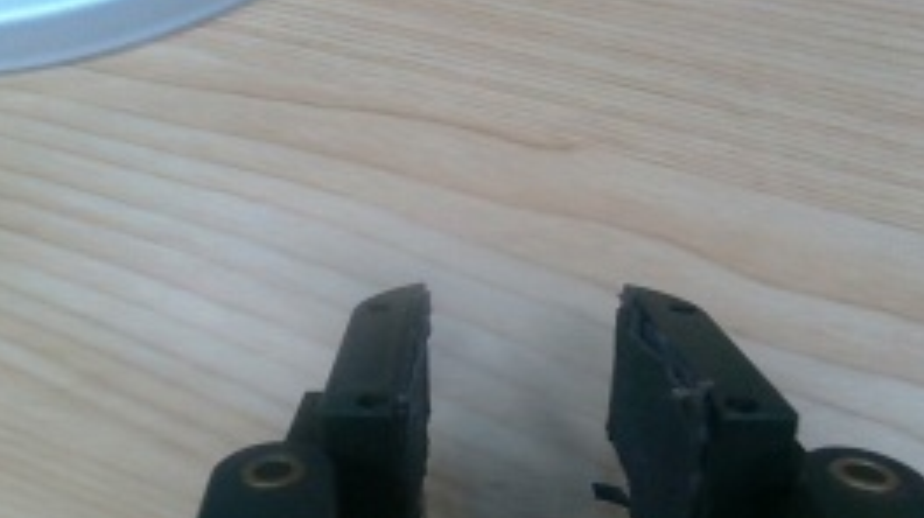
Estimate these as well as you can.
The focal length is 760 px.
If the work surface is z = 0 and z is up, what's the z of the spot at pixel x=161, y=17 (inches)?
It's 0.0 inches up.
